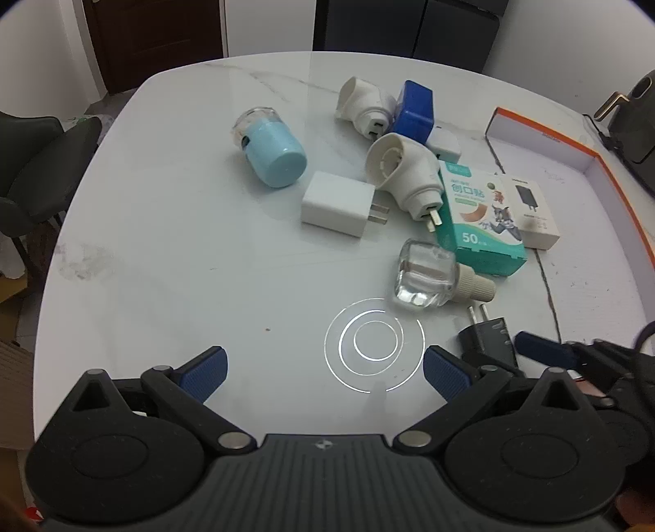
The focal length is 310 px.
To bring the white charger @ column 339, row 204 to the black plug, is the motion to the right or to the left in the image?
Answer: right
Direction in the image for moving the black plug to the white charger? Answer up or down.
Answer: up
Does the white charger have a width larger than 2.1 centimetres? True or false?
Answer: true
